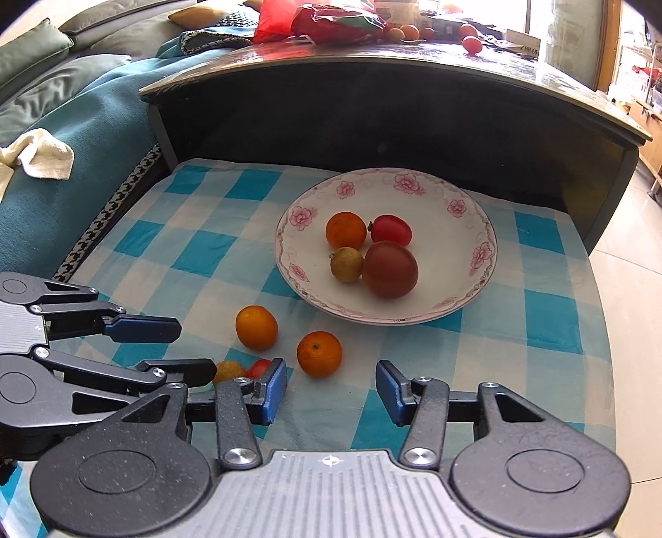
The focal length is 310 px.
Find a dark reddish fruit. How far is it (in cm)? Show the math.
Position in the image: (389, 266)
Endpoints: (363, 265), (418, 275)
Apparent span = √((418 - 363)² + (275 - 265)²) = 56 px
True span ≈ 3.9 cm
Depth = focal length × true span / apparent span = 310 × 3.9 / 56 = 21.6 cm
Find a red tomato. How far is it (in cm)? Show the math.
Position in the image: (387, 226)
Endpoints: (368, 226), (411, 232)
Apparent span = √((411 - 368)² + (232 - 226)²) = 43 px
True span ≈ 3.7 cm
Depth = focal length × true span / apparent span = 310 × 3.7 / 43 = 26.7 cm
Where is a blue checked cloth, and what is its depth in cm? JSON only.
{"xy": [189, 255], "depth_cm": 29.3}
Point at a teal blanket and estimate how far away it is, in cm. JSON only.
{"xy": [123, 131], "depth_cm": 31.2}
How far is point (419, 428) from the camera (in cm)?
6.8
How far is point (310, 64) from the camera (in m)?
0.243
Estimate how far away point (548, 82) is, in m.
0.205
